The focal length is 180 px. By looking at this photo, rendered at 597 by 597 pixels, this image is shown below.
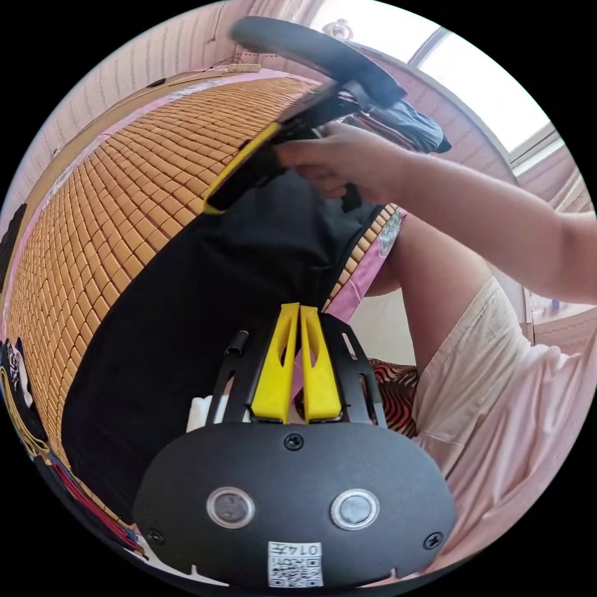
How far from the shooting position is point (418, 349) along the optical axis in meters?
0.27

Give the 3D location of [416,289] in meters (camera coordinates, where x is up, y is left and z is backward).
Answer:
(0.029, -0.217, -0.286)

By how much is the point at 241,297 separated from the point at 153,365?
0.436 ft

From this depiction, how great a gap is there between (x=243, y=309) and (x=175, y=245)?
124 millimetres

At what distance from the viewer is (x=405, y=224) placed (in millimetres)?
326

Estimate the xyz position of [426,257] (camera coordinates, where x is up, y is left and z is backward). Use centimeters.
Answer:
(8.8, -23.2, -26.8)

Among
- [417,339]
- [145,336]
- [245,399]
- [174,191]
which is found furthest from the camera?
[417,339]

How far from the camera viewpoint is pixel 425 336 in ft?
0.83

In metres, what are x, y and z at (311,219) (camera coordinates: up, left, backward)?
(0.118, -0.015, -0.225)

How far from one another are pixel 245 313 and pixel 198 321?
0.05 meters

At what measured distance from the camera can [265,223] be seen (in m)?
0.21

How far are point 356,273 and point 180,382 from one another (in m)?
0.27

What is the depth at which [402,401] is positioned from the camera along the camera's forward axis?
25.3cm

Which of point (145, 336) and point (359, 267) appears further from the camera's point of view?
point (359, 267)

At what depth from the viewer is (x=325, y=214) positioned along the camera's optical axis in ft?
0.76

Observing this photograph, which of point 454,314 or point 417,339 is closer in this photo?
point 454,314

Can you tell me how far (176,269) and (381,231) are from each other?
1.042 ft

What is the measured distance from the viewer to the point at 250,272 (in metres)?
0.20

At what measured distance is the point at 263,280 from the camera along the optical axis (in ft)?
0.65

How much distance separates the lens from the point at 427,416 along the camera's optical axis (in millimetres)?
192

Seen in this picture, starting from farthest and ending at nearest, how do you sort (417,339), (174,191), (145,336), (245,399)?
1. (417,339)
2. (174,191)
3. (145,336)
4. (245,399)

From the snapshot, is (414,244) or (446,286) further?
(414,244)

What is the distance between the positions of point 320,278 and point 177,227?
20.8cm
